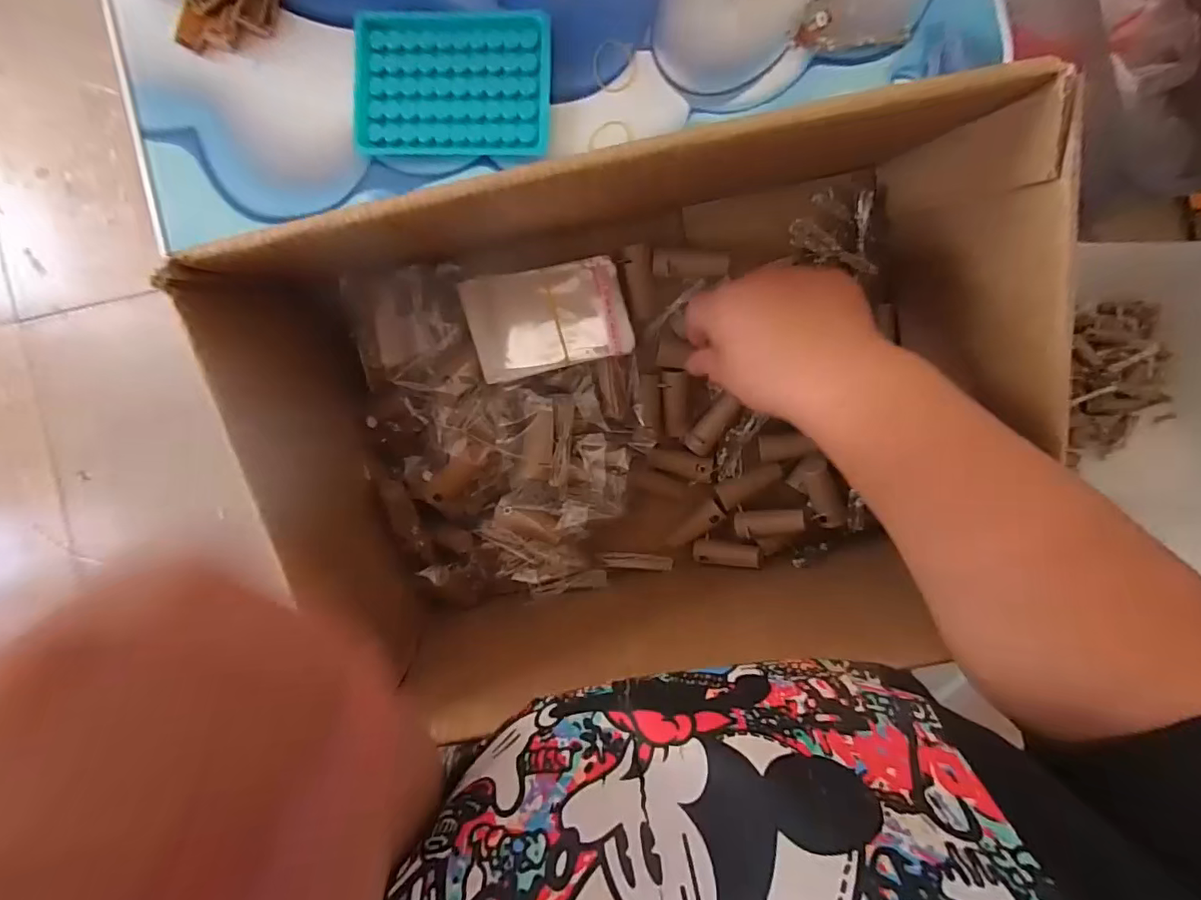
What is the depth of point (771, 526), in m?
0.38
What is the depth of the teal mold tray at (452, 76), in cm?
35.8
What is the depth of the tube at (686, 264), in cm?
35.2
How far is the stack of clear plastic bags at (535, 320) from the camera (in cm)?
34.2
